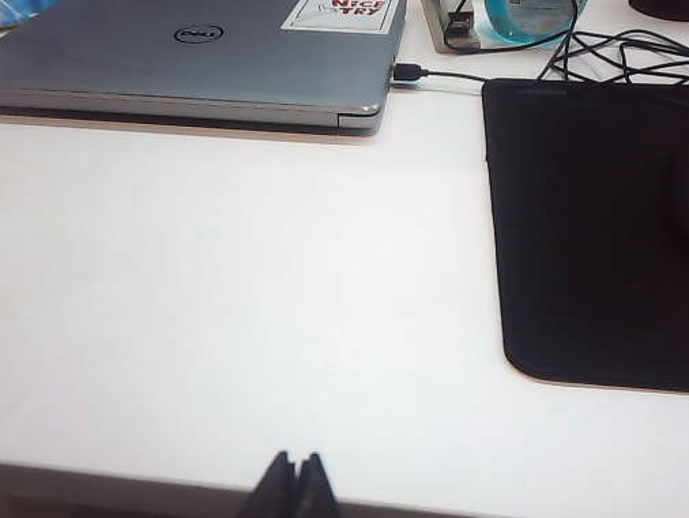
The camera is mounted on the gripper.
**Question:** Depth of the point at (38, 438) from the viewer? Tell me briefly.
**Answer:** Depth: 0.245 m.

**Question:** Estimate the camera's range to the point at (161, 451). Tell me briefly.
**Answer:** Roughly 0.239 m from the viewpoint.

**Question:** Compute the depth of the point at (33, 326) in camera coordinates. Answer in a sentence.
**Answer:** The point at (33, 326) sits about 0.291 m away.

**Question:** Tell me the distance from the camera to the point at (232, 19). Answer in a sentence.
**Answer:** It's roughly 0.530 m from the lens.

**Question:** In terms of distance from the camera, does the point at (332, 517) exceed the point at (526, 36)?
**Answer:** No.

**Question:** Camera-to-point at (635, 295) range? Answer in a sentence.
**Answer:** It's about 0.290 m away.

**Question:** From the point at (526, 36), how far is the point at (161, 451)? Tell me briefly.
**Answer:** Roughly 0.449 m in a straight line.

